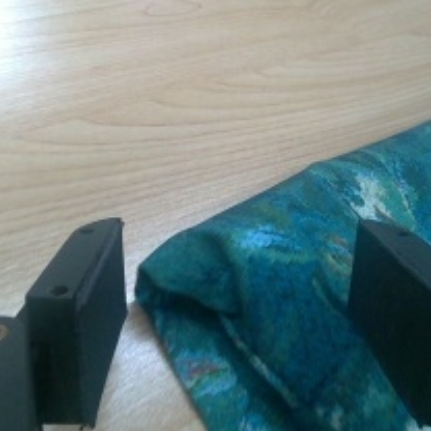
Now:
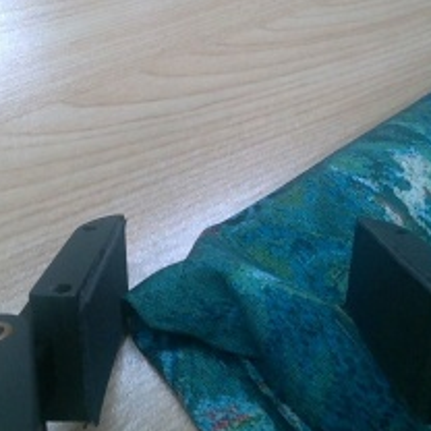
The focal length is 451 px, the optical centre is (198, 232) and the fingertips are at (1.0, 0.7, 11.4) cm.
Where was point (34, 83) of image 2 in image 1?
[58, 99]
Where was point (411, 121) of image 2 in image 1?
[376, 151]
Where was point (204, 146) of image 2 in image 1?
[199, 168]
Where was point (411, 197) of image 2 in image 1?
[364, 212]
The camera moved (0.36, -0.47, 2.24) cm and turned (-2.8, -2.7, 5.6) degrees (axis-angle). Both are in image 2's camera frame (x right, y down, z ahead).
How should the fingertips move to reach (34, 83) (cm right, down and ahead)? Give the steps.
Match in image 1: (58, 99)
Lens distortion: small
With the camera's turn undone = (58, 99) rotated by (2.8, 2.7, -5.6) degrees = (66, 90)
Disparity in x = 66 - 34 = 32 px
Pixels from centre = 66 - 198 = -132 px
Depth = (focal length * move right - pixels from centre * move ahead) / disparity = (451 * 0.36 - (-132) * 2.24) / 32 = (162.36 - (-295.68)) / 32 = 458.04 / 32 = 14.3 cm
Right of the camera = (x - centre x) * depth / focal length = (34 - 198) * 14.3 / 451 = -5.2 cm
Down from the camera = (y - centre y) * depth / focal length = (83 - 232) * 14.3 / 451 = -4.7 cm
Offset = (right, down, depth) - fingertips = (-5.2, -4.7, 14.3) - (1.0, 0.7, 11.4) = (-6.2, -5.4, 2.9) cm
Between the fingers? no
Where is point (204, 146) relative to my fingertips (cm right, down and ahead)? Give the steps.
Match in image 1: (199, 168)
Lens distortion: small
With the camera's turn undone = (199, 168) rotated by (2.8, 2.7, -5.6) degrees = (213, 144)
Disparity in x = 213 - 204 = 9 px, too small to triangulate
Depth ≈ 13.8 cm
Right of the camera = (x - centre x) * depth / focal length = (204 - 198) * 13.8 / 451 = 0.2 cm
Down from the camera = (y - centre y) * depth / focal length = (146 - 232) * 13.8 / 451 = -2.6 cm
Offset = (right, down, depth) - fingertips = (0.2, -2.6, 13.8) - (1.0, 0.7, 11.4) = (-0.8, -3.3, 2.4) cm
Between the fingers? no
